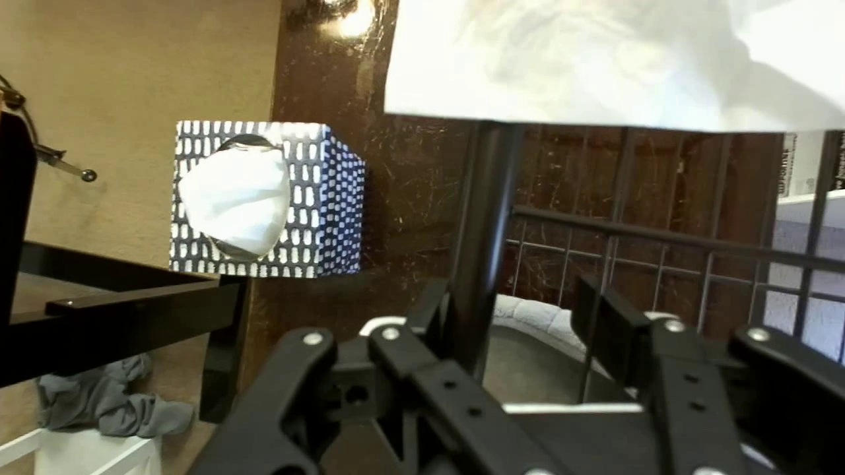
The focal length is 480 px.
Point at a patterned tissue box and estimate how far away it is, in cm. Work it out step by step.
Location: (315, 251)
Edge pixels: (264, 276), (271, 122)
Apparent size = √((271 - 264)² + (276 - 122)²) = 154 px
Real size ≈ 11.1 cm
Distance = focal length · real size / apparent size = 480 · 11.1 / 154 = 34.6 cm
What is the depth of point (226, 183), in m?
0.33
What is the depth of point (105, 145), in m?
1.34
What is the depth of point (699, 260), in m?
0.44
